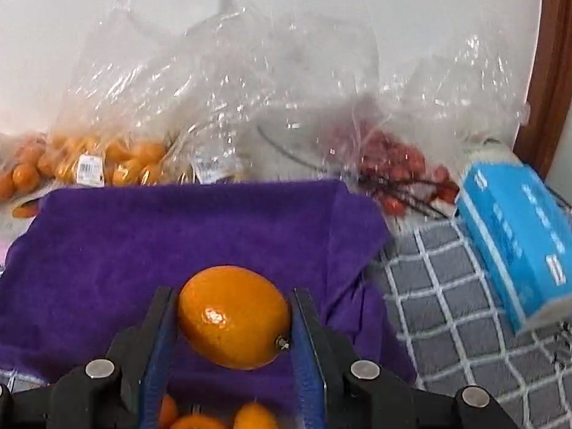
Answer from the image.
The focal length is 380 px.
the purple towel at (80, 277) camera range:
34.7 centimetres
width of the oval orange fruit at (233, 315):
3.3 centimetres
the blue tissue pack depth (from camera):
21.3 centimetres
